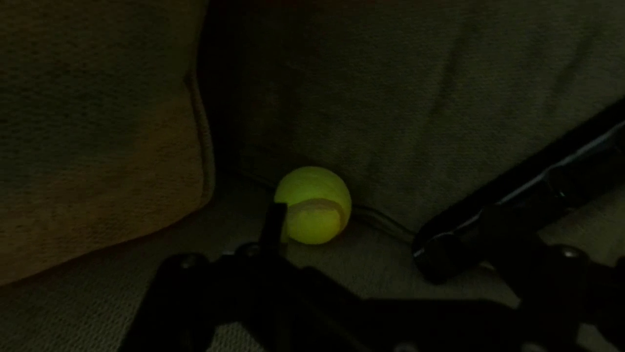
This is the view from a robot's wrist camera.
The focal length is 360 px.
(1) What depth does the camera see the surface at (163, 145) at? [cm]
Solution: 22.5
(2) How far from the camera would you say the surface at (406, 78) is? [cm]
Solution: 26.5
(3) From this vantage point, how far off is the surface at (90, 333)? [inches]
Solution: 7.5
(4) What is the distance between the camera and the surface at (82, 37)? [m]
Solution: 0.151
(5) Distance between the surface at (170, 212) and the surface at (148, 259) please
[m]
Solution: 0.035
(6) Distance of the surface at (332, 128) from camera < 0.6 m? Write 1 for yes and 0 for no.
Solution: 1
